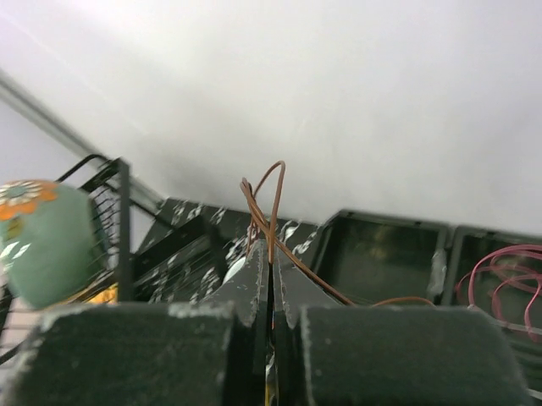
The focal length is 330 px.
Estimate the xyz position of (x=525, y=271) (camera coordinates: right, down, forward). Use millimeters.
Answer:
(297, 77, 387)

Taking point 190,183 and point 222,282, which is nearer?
point 222,282

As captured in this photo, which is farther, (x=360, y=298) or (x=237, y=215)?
(x=237, y=215)

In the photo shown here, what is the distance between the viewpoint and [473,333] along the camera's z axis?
0.105ft

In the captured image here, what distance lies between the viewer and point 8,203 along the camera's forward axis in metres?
0.325

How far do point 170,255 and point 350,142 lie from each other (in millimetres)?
448

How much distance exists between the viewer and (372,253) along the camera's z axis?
0.501 m

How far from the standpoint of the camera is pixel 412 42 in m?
0.223

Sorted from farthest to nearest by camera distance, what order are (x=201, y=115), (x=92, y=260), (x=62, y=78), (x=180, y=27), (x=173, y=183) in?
1. (x=173, y=183)
2. (x=62, y=78)
3. (x=201, y=115)
4. (x=92, y=260)
5. (x=180, y=27)

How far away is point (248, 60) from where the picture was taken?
29.4cm

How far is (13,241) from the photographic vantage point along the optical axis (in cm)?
31.5

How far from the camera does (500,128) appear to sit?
25.6 cm

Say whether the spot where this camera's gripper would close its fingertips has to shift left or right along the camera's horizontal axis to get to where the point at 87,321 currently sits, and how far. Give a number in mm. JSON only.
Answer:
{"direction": "left", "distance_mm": 17}

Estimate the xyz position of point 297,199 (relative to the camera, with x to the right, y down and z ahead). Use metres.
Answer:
(0.036, -0.011, 0.513)

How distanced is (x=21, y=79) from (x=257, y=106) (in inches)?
16.61

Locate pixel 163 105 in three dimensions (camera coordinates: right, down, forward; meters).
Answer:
(-0.140, -0.128, 0.416)

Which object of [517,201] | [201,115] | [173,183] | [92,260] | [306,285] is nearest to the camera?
[306,285]

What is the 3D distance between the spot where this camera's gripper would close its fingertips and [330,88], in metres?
0.191

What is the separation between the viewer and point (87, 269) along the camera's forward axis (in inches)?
14.33

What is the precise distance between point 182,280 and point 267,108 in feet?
1.359

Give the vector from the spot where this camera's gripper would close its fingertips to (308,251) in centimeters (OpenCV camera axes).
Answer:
(5.9, 5.5, 40.3)

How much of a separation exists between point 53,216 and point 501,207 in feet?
1.529

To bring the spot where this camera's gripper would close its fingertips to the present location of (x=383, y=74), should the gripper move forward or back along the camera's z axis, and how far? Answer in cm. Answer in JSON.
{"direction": "forward", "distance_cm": 10.5}

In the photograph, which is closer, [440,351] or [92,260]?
[440,351]

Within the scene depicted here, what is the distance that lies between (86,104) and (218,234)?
300 mm

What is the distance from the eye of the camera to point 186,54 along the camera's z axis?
1.042 feet

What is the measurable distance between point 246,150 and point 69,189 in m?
0.214
